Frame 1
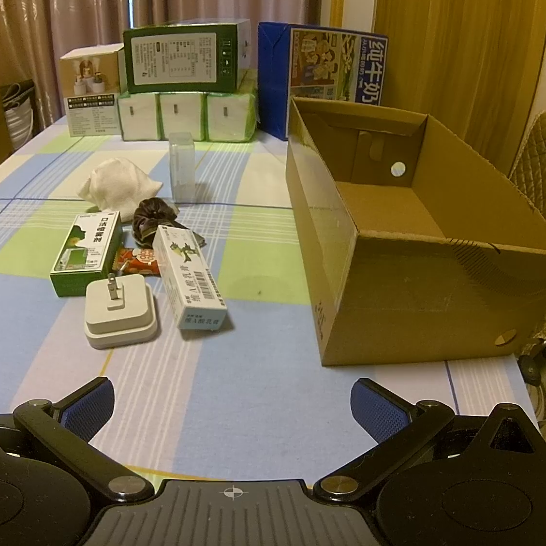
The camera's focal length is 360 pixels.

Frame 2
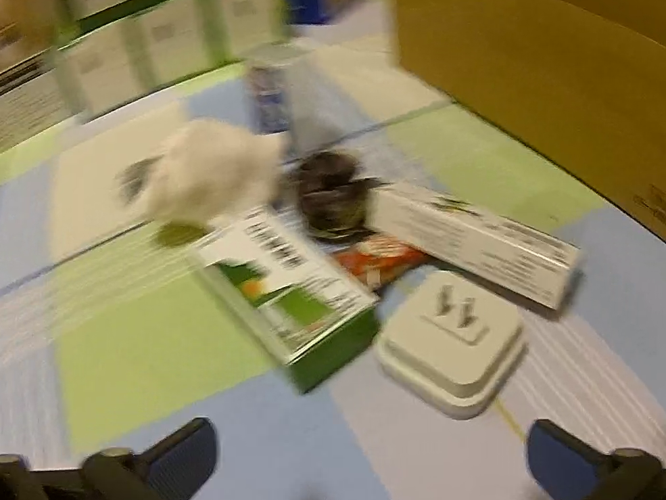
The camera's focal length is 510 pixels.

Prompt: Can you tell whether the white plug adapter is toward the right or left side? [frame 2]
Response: right

